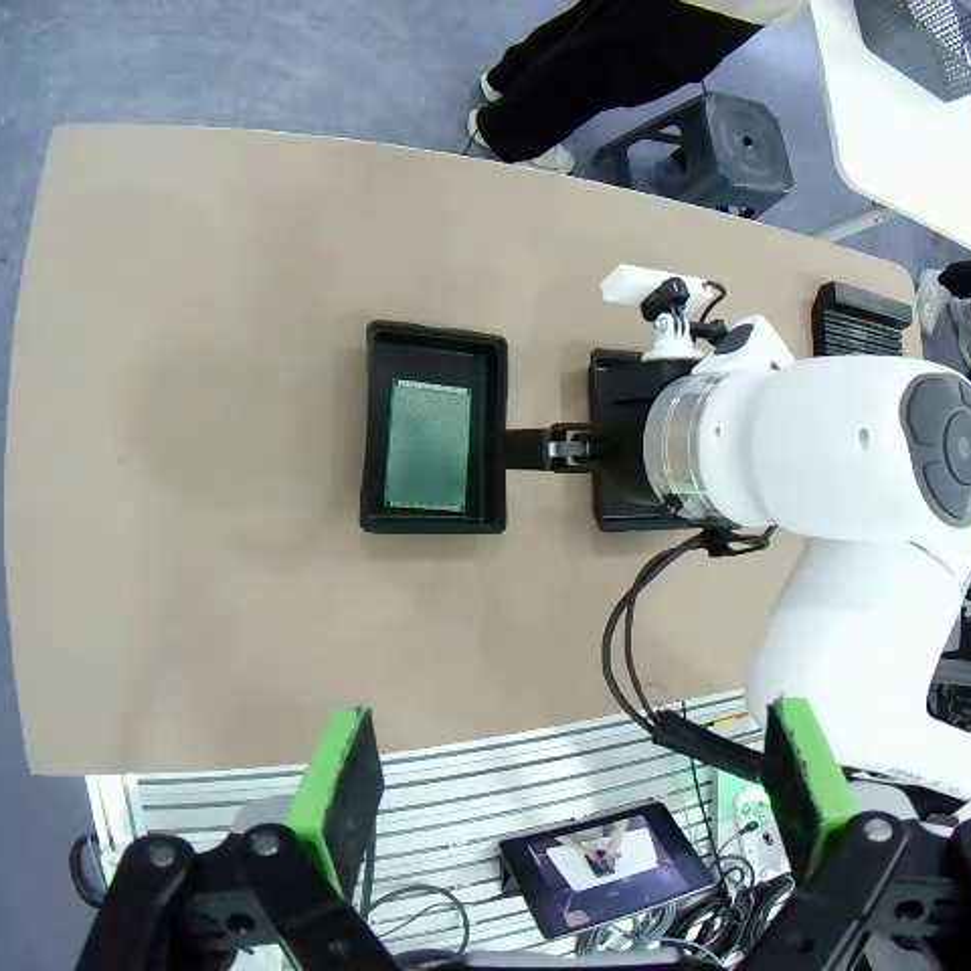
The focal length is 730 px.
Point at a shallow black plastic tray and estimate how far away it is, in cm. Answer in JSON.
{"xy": [405, 352], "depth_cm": 67.1}
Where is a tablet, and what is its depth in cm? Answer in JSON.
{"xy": [595, 870], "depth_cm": 82.0}
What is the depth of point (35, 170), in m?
1.13
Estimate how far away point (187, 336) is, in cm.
57.3
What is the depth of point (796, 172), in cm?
223.8
